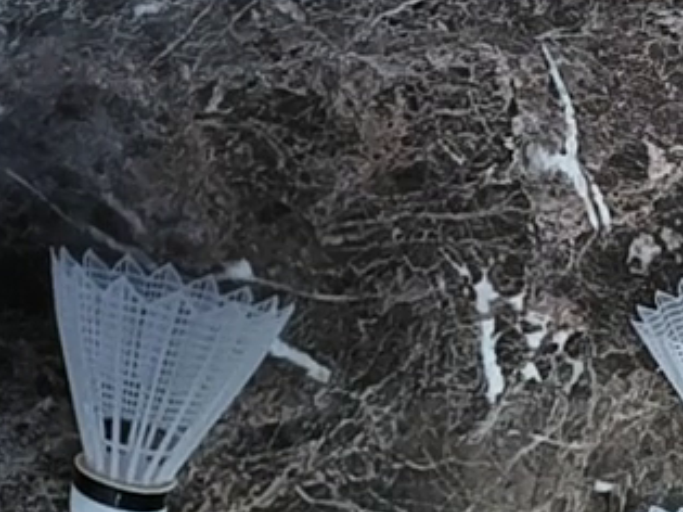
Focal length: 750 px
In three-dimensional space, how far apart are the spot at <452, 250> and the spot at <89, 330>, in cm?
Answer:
That's roughly 11.8 cm.
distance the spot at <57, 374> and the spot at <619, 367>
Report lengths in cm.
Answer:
~18.2 cm
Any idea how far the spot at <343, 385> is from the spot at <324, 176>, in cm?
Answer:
Roughly 6.5 cm.
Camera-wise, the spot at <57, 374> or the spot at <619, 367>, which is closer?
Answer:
The nearer one is the spot at <57, 374>.
